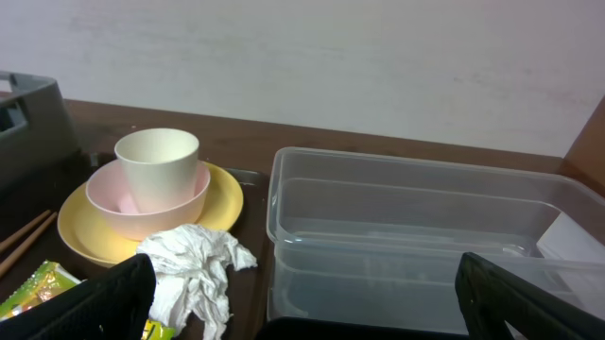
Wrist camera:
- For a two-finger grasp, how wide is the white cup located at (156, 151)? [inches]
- 2.7 inches
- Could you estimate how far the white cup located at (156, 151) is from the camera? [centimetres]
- 31.6 centimetres
